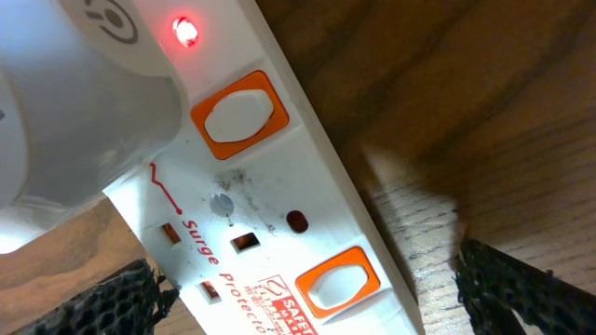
- lateral offset of the strip located at (270, 214) from the gripper fingers, in cm?
- 0.6 centimeters left
- Report the red lamp located at (186, 30)'s offset above or below the gripper's aim line in the gripper's frame. Use cm.
- 7.1 centimeters up
- Should the hand be moved left or right to match up with the white adapter located at (64, 111)?
- left
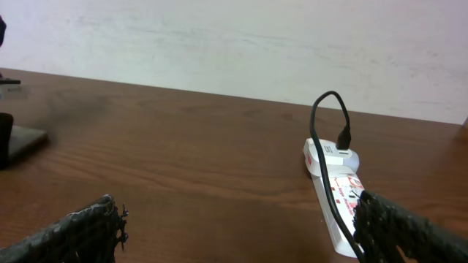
- lateral offset of the socket located at (340, 197) from the gripper fingers, in cm?
- 13.3 centimeters right
